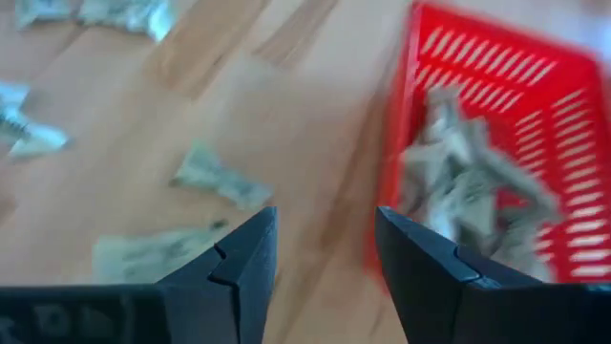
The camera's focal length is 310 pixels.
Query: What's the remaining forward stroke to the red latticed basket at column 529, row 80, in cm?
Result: 10.0
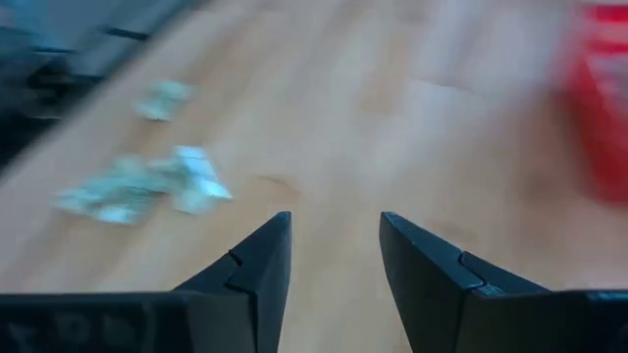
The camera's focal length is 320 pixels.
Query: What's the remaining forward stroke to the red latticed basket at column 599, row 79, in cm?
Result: 10.8
